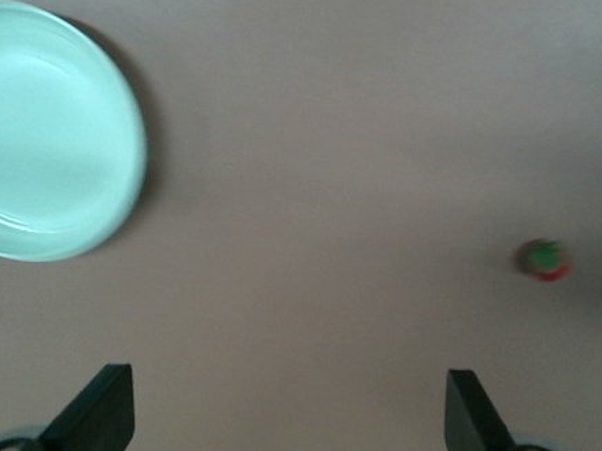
camera image wise should i go up or down to be aiming at the mint-green plate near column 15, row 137
Answer: Up
Lateral shift needed to align the end effector with the mint-green plate? Answer in millimetres.
Answer: Left by 237 mm
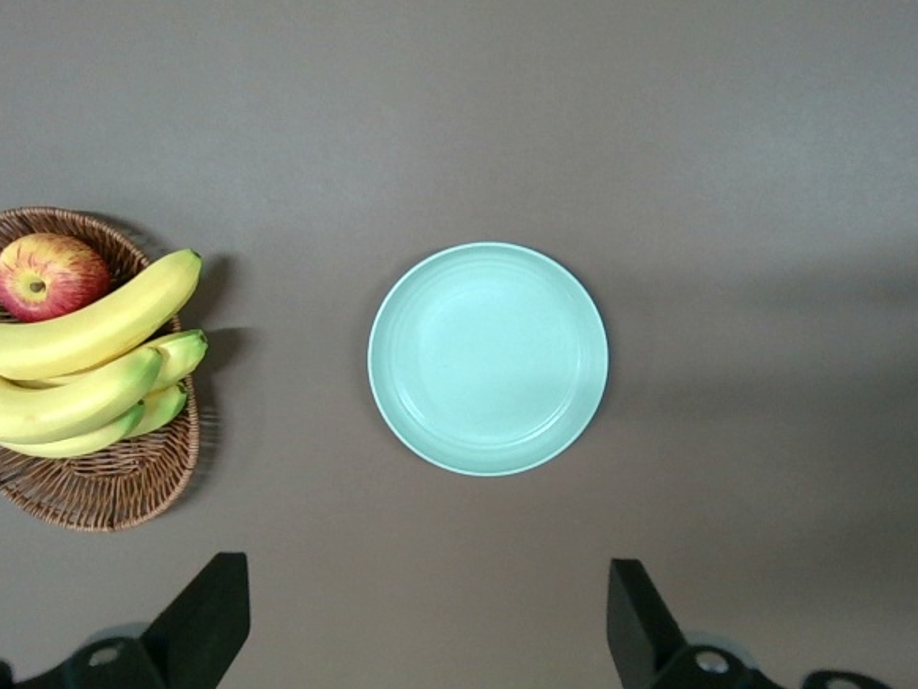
camera image wise should i go up or down to be aiming at the mint-green plate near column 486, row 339
Answer: Up
Lateral shift needed to align the end effector with the mint-green plate? Answer in millimetres.
Answer: Right by 25 mm
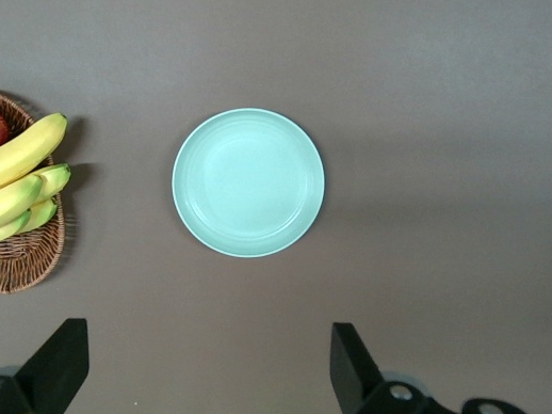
camera image wise should i go up or down to be aiming at the mint-green plate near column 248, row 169
Answer: Up
Lateral shift needed to align the end effector with the mint-green plate? Answer in millimetres.
Answer: Right by 26 mm
